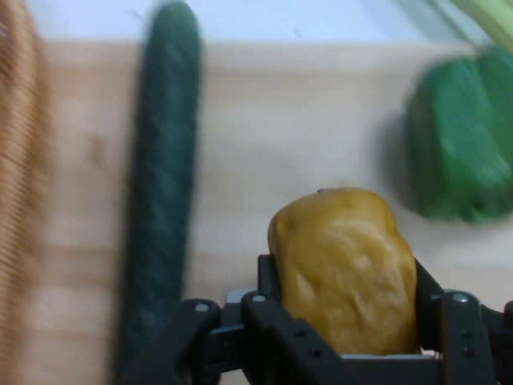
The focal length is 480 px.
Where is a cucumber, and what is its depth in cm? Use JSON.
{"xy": [161, 193], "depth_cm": 26.3}
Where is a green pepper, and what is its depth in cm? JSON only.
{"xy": [461, 144], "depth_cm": 22.8}
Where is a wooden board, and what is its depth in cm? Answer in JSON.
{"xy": [272, 120], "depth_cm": 30.1}
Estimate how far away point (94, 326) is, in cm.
27.0
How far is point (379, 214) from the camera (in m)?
0.161
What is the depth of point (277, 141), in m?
0.296
